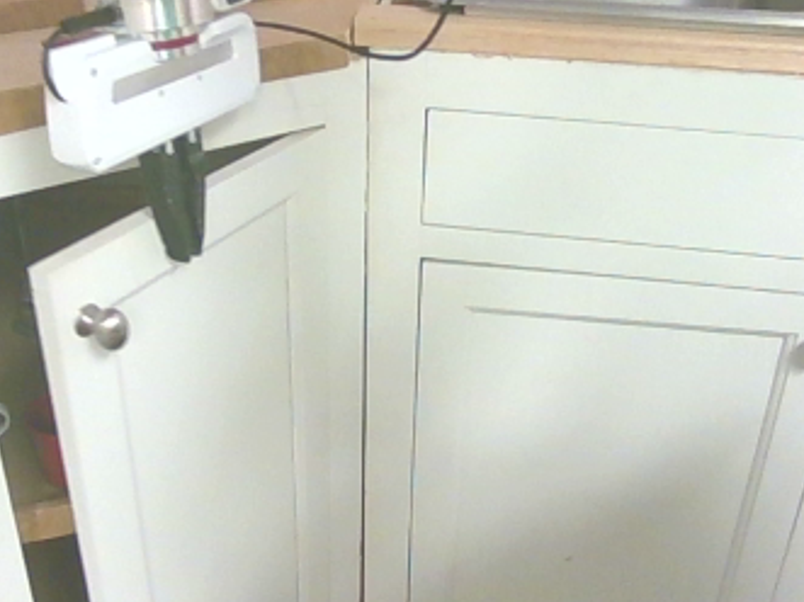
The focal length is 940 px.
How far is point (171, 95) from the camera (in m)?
0.654
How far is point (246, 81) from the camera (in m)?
0.730
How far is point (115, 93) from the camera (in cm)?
60.9
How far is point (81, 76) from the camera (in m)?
0.580
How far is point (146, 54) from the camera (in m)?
0.627
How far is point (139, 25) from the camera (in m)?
0.612
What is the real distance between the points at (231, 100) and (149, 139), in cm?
9.7
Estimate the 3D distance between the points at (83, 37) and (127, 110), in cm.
5.3
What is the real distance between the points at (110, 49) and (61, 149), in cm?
7.0
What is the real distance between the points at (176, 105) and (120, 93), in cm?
5.4
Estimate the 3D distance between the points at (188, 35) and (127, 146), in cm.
9.2
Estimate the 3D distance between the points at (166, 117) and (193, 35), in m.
0.060
